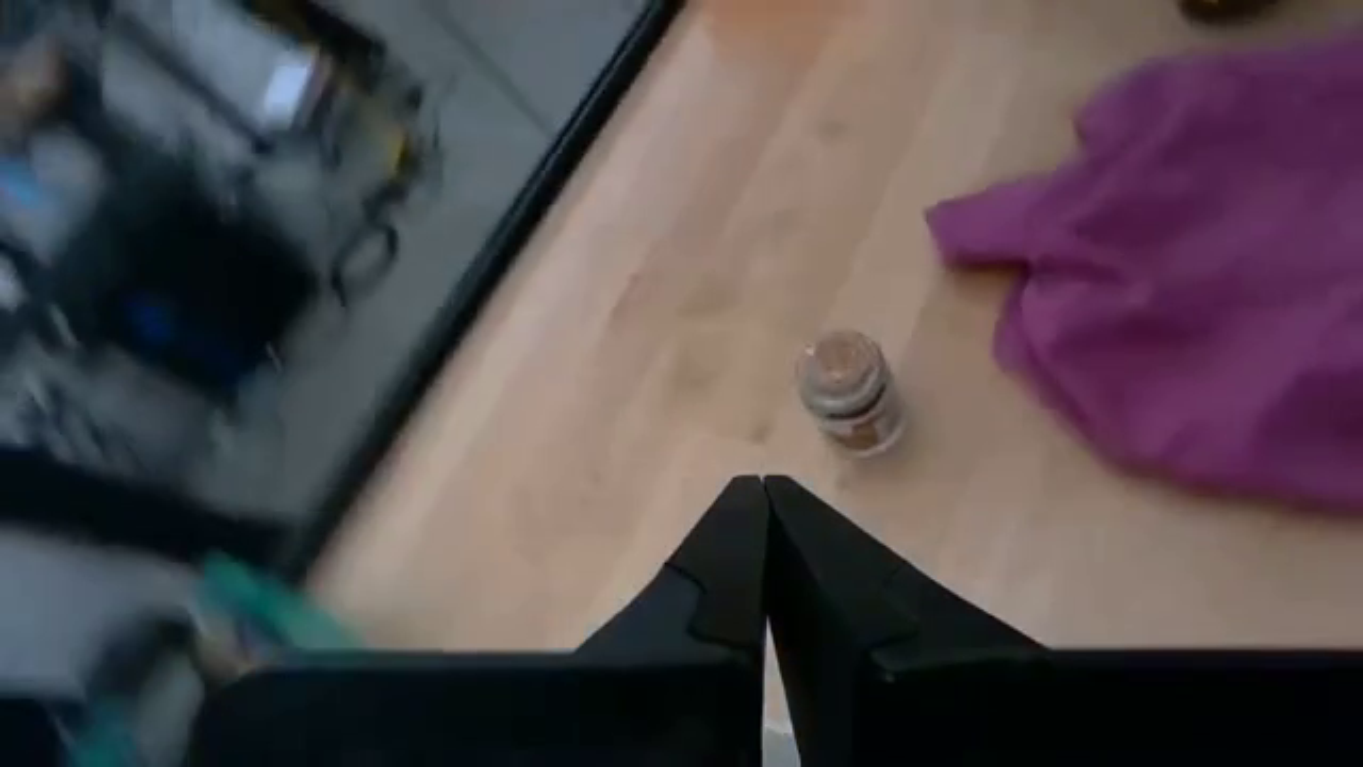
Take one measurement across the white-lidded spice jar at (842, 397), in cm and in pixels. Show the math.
Actual span ≈ 3.7 cm
Opposite edges: (813, 412), (891, 373)
Apparent span = √((891 − 813)² + (412 − 373)²) = 87 px
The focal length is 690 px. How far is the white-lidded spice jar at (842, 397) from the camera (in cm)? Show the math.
Distance = focal length × actual span / apparent span = 690 × 3.7 / 87 = 29.3 cm
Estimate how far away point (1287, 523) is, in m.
0.250
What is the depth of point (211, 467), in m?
2.028
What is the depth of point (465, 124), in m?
2.354
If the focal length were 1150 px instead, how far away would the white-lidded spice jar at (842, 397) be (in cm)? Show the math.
Distance = focal length × actual span / apparent span = 1150 × 3.7 / 87 = 48.9 cm
